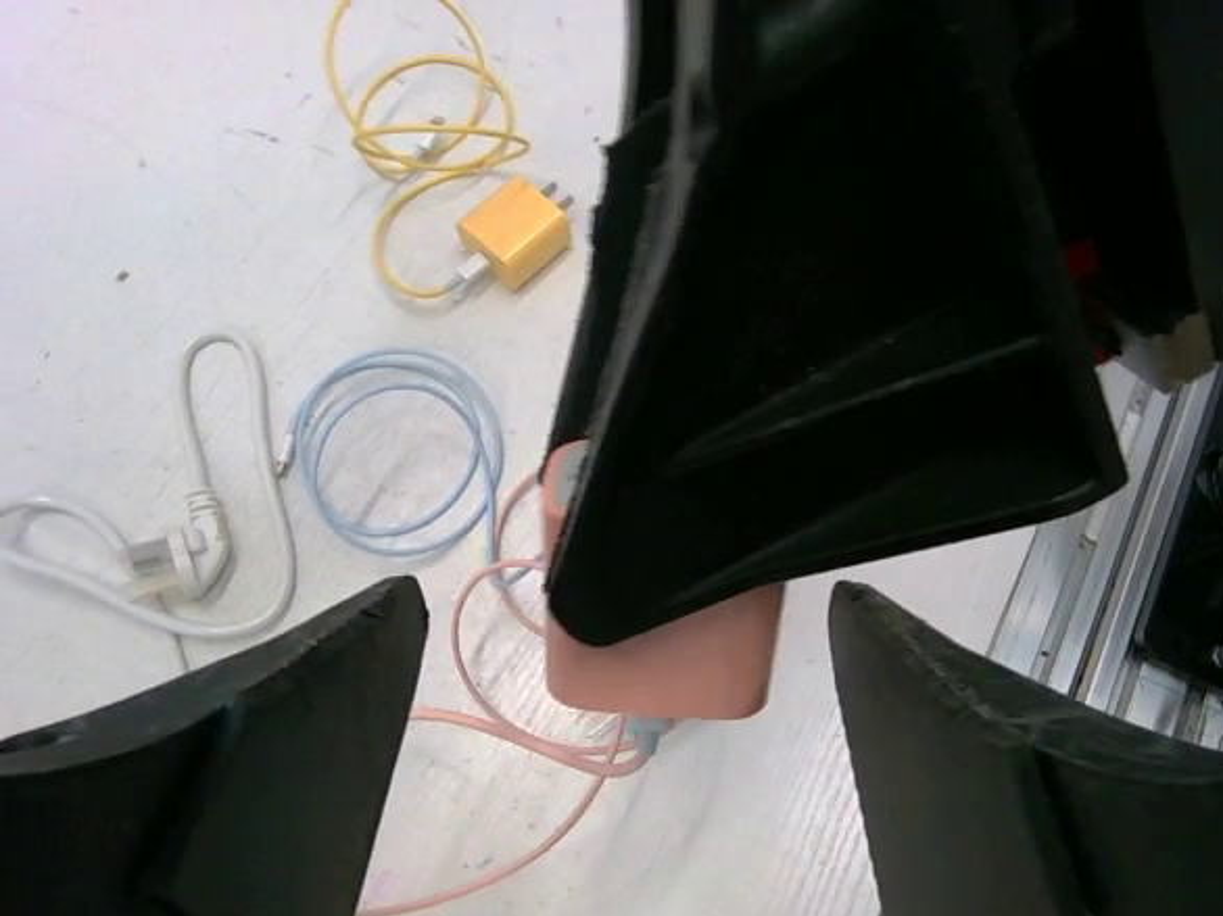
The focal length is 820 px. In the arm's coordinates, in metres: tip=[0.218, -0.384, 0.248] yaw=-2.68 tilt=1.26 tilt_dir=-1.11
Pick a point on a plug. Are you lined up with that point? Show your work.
Plug: pixel (516, 230)
Going straight down, the gripper lands at: (622, 600)
Offset right in the image ~ -0.063 m
Offset up in the image ~ 0.242 m
Image right, in the arm's axes = (cos(yaw), sin(yaw)) = (cos(-2.68), sin(-2.68)) = (-0.895, -0.445)
Image up, in the arm's axes = (-sin(yaw), cos(yaw)) = (0.445, -0.895)
Move = offset right * image right + offset up * image up = -0.063 * (-0.895, -0.445) + 0.242 * (0.445, -0.895) = (0.164, -0.189) m
Target = tip + move = (0.218, -0.384) + (0.164, -0.189) = (0.382, -0.573) m
Distance to move = sqrt(0.164**2 + (-0.189)**2) = 0.250 m
Lined up (within 0.02 m)? 0.250 >= 0.02, so no
